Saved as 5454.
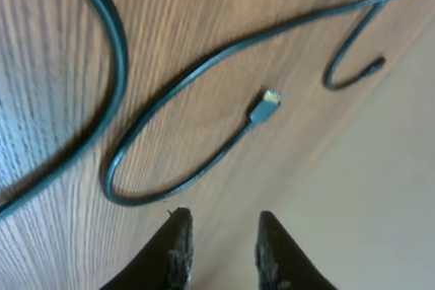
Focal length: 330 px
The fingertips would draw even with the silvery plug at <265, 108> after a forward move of 5 inches.
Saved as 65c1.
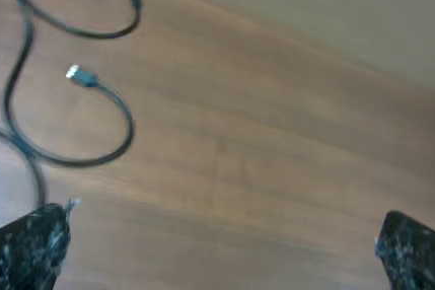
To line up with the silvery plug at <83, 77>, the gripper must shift left.
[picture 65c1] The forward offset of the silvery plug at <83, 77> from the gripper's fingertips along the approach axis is 11 inches.
